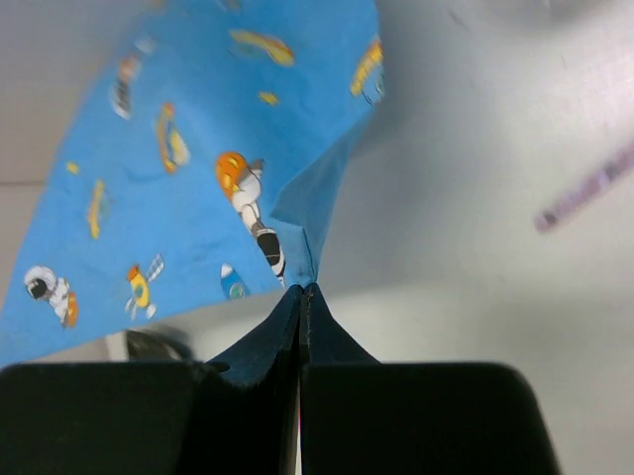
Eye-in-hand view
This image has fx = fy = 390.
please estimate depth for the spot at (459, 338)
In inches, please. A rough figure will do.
13 in
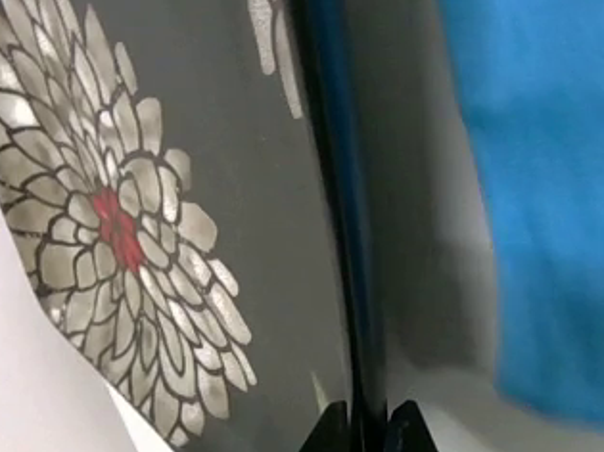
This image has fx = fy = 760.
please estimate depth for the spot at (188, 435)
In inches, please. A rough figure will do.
9 in
